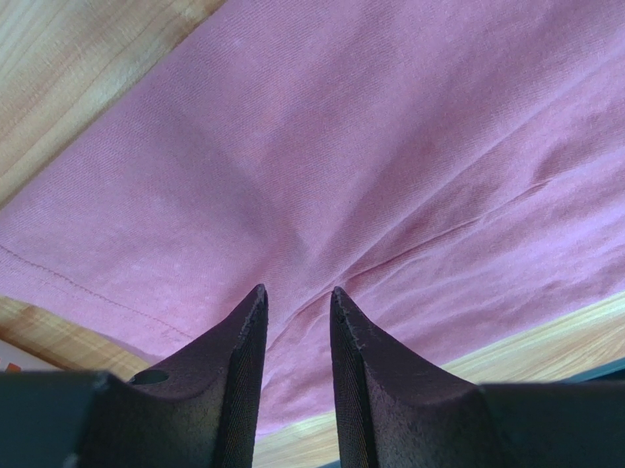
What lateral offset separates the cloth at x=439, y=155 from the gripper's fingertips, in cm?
right by 5.1
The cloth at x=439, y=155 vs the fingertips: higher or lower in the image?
higher
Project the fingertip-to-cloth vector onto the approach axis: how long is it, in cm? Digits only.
4.4
